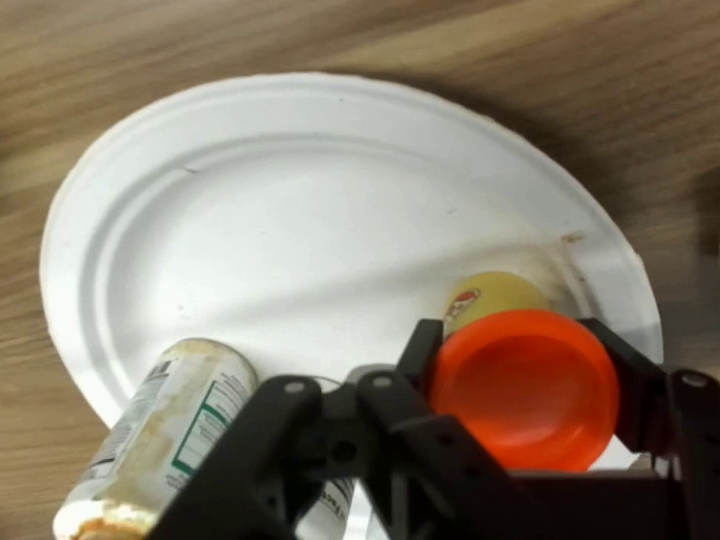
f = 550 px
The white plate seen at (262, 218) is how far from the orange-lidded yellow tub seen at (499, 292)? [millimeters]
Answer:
82 mm
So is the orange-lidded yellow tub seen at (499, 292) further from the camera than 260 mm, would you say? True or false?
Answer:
false
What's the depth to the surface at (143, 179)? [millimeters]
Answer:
169 mm
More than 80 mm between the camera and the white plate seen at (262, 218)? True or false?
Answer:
true
